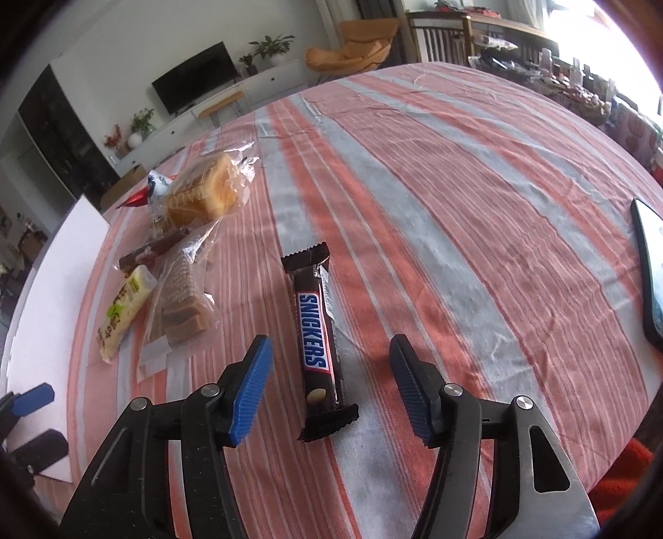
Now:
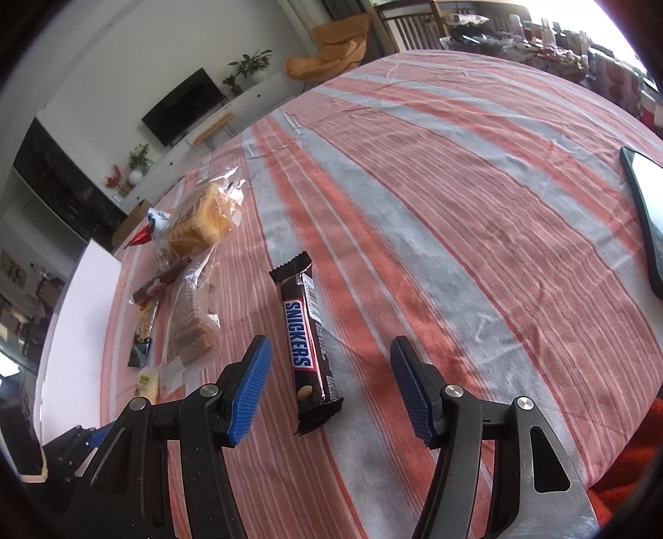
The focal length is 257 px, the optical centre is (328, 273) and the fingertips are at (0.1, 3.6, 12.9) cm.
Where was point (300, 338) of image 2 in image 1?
[315, 335]
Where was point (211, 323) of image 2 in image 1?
[207, 304]
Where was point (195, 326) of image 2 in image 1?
[189, 305]
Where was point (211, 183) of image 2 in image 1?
[224, 153]
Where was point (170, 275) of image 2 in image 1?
[163, 245]
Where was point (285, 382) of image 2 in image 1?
[287, 380]
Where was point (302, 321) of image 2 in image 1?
[318, 317]
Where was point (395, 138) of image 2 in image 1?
[422, 145]
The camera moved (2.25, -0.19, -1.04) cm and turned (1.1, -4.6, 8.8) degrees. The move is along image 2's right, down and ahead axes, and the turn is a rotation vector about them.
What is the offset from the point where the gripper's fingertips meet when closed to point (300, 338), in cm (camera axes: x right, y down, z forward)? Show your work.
In image 1: (315, 335)
Lens distortion: small
Corrected for the turn = (315, 335) rotated by (-1.1, 4.6, -8.8) degrees = (346, 340)
Parallax in x = 346 − 300 = 46 px
Pixels from centre = 346 − 328 = 18 px
Depth = (focal length × move right − pixels from centre × move ahead) / parallax = (257 × 2.25 − 18 × (-1.04)) / 46 = (578.25 − (-18.72)) / 46 = 596.97 / 46 = 13.0 cm
Right of the camera = (x − centre x) × depth / focal length = (300 − 328) × 13.0 / 257 = -1.4 cm
Down from the camera = (y − centre y) × depth / focal length = (338 − 273) × 13.0 / 257 = 3.3 cm
Offset = (right, down, depth) − fingertips = (-1.4, 3.3, 13.0) − (0.1, 3.6, 12.9) = (-1.5, -0.3, 0.1) cm
Would the fingertips close on that exact spot? yes
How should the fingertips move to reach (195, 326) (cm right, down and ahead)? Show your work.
In image 1: (189, 305)
Lens distortion: too large to triangulate
Depth by eye ≈ 16.6 cm
Right of the camera ≈ -9.6 cm
Down from the camera ≈ 3.9 cm
Offset = (right, down, depth) − fingertips = (-9.6, 3.9, 16.6) − (0.1, 3.6, 12.9) = (-9.7, 0.3, 3.7) cm
Would the fingertips close on that exact spot? no
